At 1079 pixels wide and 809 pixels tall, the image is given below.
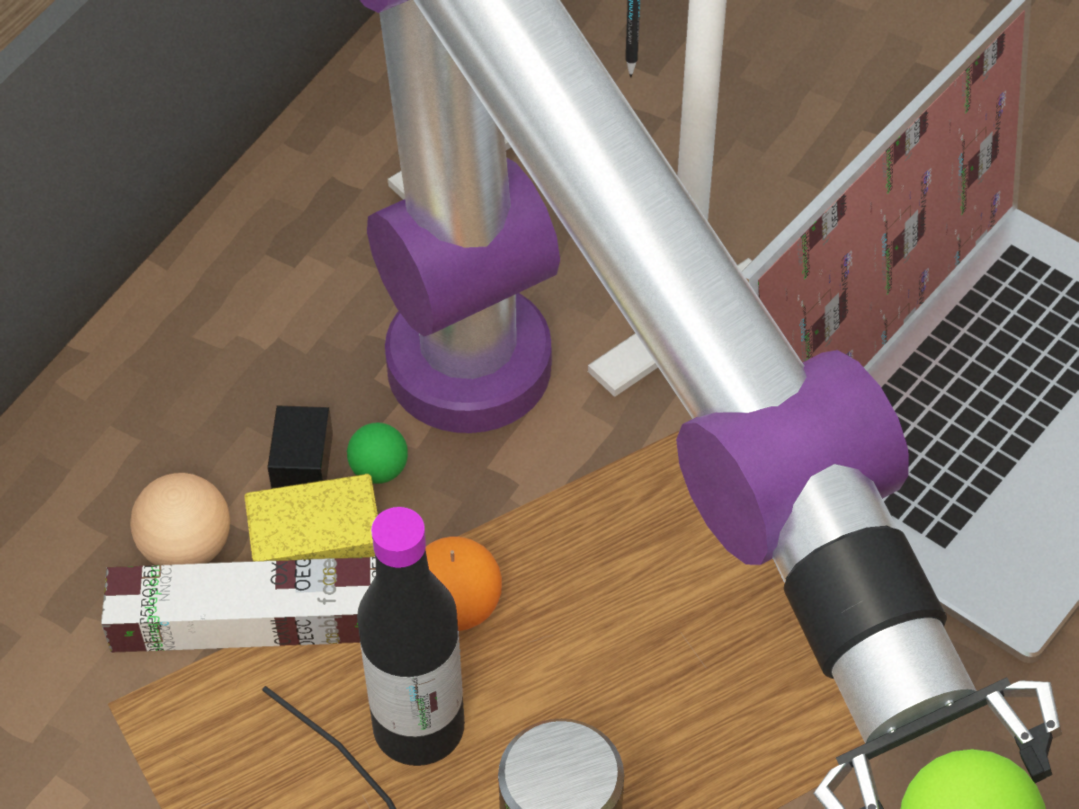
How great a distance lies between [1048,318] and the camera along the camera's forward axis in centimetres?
158.6

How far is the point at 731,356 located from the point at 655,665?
29.5 cm

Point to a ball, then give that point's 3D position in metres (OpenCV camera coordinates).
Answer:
(180, 520), at (-0.238, 0.077, 1.425)

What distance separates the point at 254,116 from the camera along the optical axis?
1798mm

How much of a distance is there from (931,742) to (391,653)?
1.212 ft

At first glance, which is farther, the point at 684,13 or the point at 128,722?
the point at 684,13

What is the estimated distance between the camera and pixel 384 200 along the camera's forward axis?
1678mm

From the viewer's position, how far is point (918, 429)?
1526mm

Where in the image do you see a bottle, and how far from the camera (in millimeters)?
(410, 646), 1268 millimeters

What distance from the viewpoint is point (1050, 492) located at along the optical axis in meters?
1.494

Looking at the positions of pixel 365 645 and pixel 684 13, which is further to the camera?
pixel 684 13

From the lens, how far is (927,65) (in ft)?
5.784

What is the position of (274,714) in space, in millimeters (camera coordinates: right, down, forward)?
(-173, 203, 1406)

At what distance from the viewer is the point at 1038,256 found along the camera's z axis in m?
1.623

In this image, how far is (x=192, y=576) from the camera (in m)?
1.425

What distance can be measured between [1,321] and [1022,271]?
0.763 m

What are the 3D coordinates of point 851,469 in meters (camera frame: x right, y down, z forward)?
(0.176, 0.037, 1.208)

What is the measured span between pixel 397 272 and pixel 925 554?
407 mm

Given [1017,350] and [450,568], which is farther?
[1017,350]
